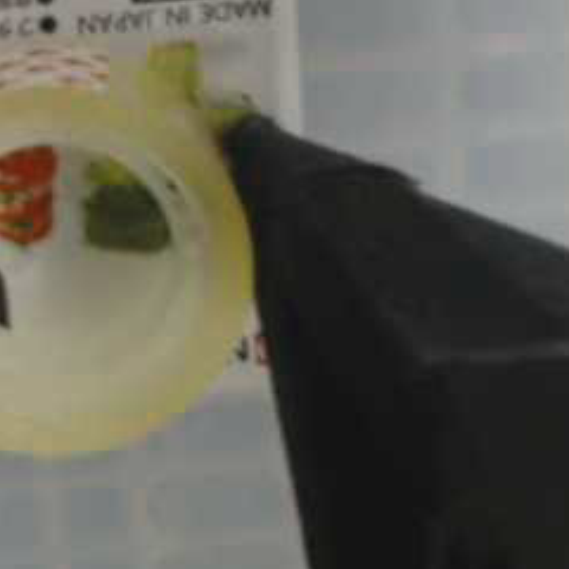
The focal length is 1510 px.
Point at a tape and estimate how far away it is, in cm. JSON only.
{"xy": [53, 240], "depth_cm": 17.4}
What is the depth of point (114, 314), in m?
0.176
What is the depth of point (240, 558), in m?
0.188
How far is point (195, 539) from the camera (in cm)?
18.7
